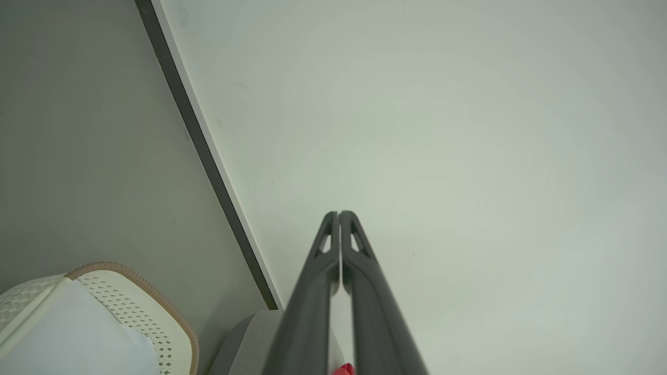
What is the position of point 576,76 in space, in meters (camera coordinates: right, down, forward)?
(0.568, -0.289, 0.561)

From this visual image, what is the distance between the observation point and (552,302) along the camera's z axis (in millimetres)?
901

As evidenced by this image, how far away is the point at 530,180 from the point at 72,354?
1.034 m

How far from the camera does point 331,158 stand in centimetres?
72.2

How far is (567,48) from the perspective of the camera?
1.760 feet

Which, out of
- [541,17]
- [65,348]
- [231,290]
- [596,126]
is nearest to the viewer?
[65,348]

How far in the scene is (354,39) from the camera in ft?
1.896

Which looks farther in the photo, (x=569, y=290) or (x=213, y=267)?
(x=569, y=290)

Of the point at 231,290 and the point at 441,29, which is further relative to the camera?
the point at 231,290

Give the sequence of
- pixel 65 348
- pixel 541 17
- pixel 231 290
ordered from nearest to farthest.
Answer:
pixel 65 348
pixel 541 17
pixel 231 290

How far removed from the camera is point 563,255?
0.799 m

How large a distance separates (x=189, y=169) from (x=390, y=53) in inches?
24.11

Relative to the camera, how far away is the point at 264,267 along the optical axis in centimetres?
93.7

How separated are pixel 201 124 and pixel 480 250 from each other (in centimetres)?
93.4

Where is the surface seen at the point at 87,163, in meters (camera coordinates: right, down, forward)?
(-0.461, -0.068, 0.452)

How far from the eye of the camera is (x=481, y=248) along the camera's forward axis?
81.8 cm

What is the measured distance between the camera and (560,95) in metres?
0.584

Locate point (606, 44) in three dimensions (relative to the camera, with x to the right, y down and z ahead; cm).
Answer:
(61.1, -34.9, 52.1)

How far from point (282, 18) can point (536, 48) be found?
57.9 centimetres

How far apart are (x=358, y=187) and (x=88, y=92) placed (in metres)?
0.645

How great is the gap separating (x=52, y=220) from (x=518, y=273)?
3.963 feet

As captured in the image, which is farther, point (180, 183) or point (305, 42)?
point (180, 183)

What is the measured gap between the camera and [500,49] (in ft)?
1.825
